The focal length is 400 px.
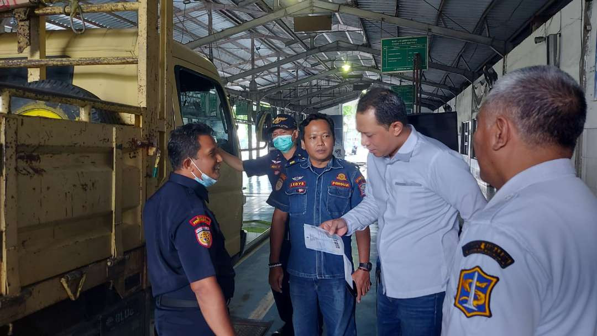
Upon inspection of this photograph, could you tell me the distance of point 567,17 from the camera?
5.82 m

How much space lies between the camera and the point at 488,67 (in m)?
10.4

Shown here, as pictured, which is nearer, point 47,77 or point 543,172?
point 543,172

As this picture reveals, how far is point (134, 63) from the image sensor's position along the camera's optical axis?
84.2 inches

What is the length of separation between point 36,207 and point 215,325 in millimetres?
807

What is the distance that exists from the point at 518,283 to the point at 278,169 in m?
2.11

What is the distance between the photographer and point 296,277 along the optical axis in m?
2.30

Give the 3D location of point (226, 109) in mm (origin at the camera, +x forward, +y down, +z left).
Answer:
(3510, -516, 628)

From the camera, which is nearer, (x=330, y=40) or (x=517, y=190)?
(x=517, y=190)

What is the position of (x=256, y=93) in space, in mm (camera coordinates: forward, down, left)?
(16875, -3159, 1784)

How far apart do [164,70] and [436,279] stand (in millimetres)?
1811

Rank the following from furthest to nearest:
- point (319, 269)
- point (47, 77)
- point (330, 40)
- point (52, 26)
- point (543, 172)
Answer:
point (330, 40), point (52, 26), point (47, 77), point (319, 269), point (543, 172)

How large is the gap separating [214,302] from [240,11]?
363 inches

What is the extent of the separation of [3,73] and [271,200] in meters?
2.15

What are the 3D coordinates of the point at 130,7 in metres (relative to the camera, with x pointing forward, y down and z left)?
(2.13, -0.85, 0.89)

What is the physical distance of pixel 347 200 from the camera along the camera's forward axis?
2.35 m

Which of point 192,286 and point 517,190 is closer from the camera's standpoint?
point 517,190

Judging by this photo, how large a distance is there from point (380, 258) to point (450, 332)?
111cm

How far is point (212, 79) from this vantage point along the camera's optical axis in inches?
131

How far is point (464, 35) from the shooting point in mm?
9039

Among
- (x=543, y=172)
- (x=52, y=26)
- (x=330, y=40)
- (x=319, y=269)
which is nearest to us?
(x=543, y=172)

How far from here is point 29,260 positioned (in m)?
1.48

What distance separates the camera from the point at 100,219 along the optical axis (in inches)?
72.5
